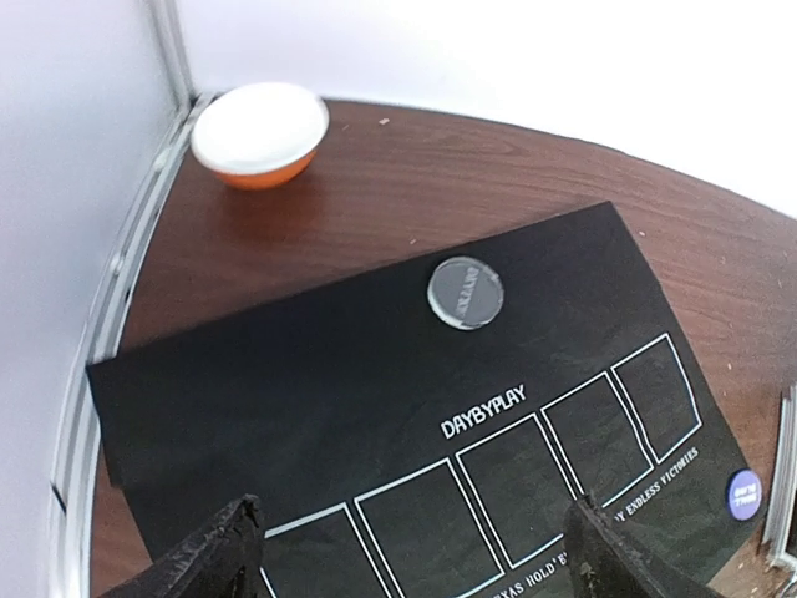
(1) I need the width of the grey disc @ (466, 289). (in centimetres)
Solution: approximately 6.0 cm
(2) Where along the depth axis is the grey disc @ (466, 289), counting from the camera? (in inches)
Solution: approximately 12.9 in
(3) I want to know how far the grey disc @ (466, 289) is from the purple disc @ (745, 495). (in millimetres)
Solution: approximately 332 mm
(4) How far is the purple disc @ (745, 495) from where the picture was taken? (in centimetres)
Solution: approximately 27.9 cm
